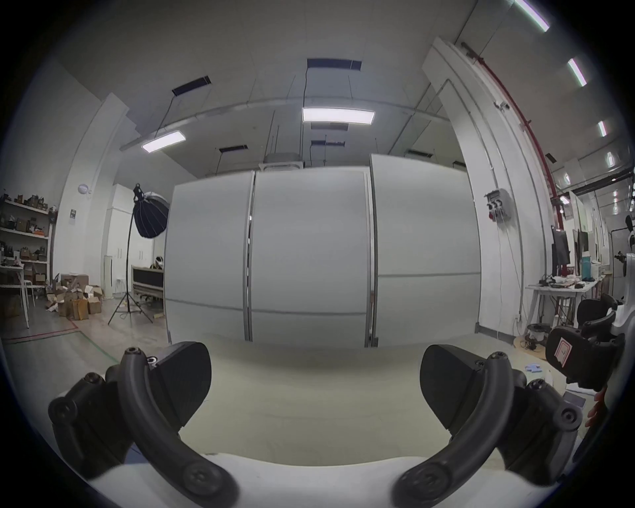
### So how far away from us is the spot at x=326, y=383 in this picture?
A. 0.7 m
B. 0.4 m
A

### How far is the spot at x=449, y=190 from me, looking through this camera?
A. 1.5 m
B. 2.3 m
A

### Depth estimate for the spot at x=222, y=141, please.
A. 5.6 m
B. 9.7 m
A

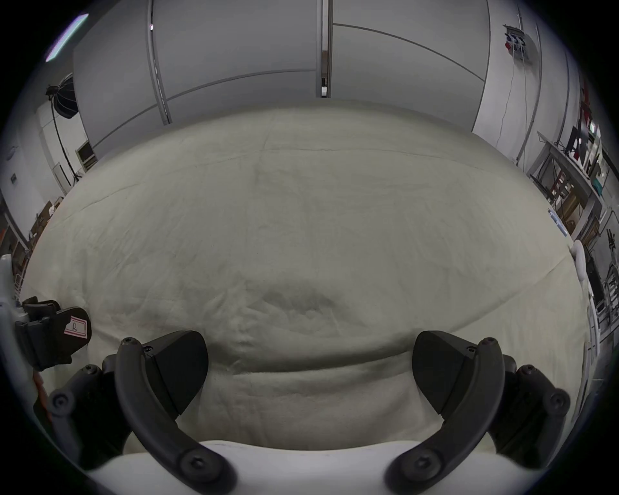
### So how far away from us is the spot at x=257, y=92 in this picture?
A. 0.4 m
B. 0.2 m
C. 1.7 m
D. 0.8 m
D

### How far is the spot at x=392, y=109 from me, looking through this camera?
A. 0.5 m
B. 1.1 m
A

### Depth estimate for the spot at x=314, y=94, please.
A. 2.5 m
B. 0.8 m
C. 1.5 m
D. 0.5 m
B

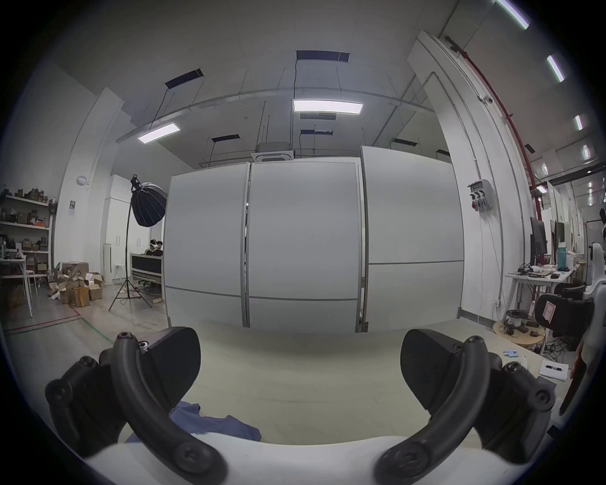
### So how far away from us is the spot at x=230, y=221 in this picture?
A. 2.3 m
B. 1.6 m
B

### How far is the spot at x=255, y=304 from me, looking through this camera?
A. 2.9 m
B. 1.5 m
B

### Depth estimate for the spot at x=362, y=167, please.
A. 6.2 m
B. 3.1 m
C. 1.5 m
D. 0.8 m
C

